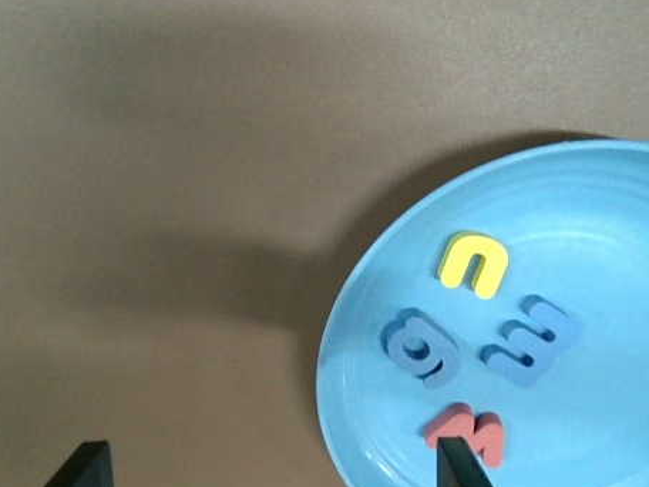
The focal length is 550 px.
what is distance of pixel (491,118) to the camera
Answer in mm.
about 210 mm
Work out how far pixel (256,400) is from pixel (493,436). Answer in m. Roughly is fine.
about 0.11 m
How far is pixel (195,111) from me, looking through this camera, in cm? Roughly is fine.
about 22 cm
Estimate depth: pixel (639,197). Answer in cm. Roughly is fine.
about 21 cm
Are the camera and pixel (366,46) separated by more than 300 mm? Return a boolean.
false
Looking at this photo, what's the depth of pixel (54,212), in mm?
about 231 mm
